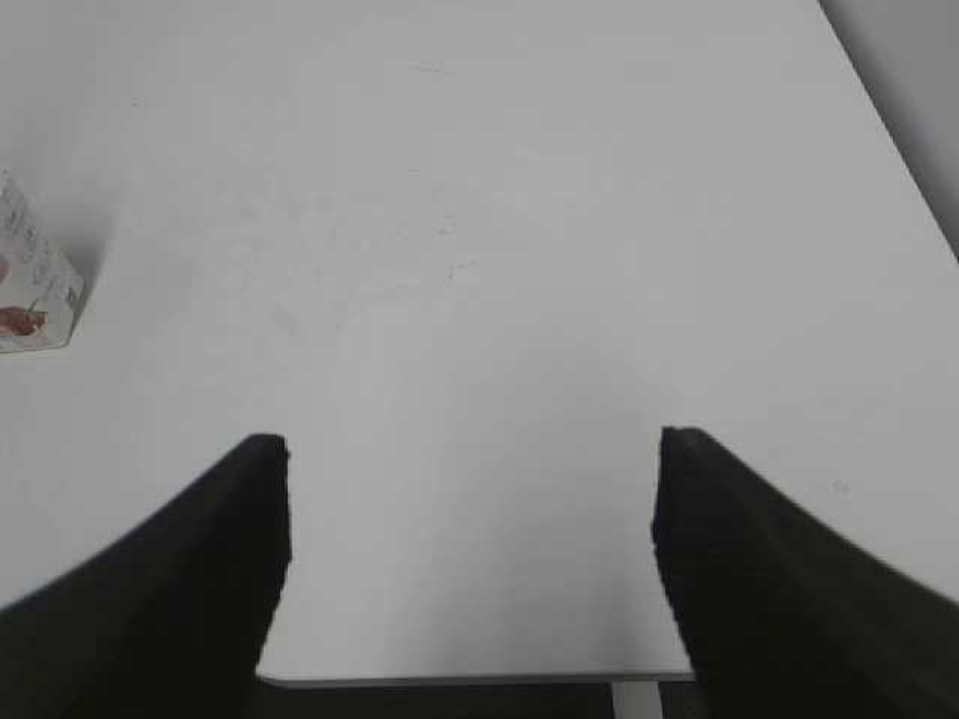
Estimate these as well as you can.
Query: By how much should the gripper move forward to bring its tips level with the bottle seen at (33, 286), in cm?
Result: 26.5
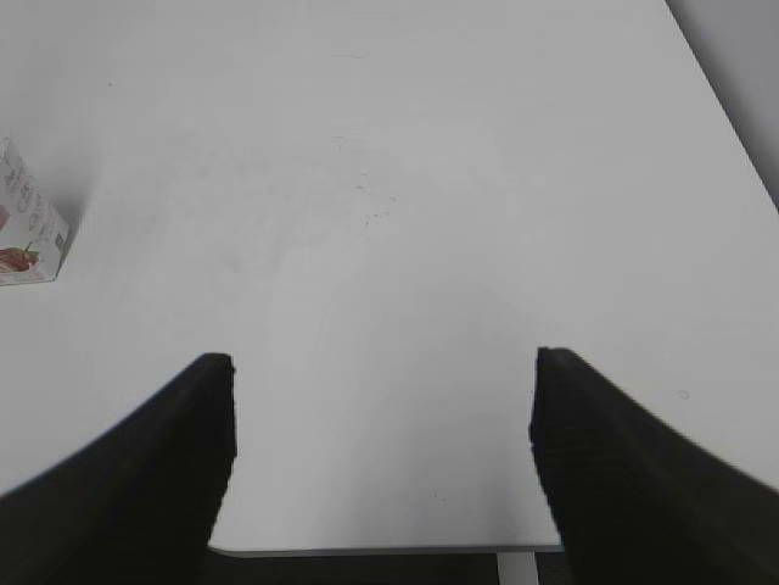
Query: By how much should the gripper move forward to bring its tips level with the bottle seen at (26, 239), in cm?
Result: 26.4
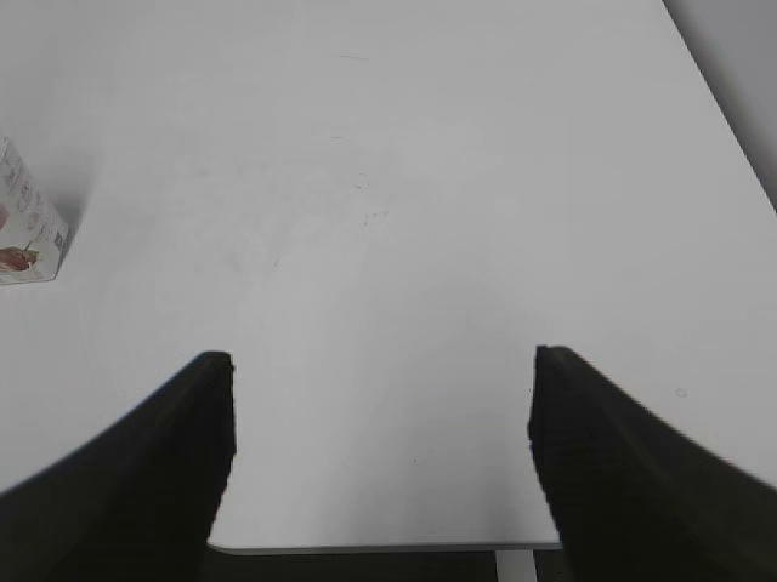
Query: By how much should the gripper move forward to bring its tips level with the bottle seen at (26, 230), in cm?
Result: 26.4
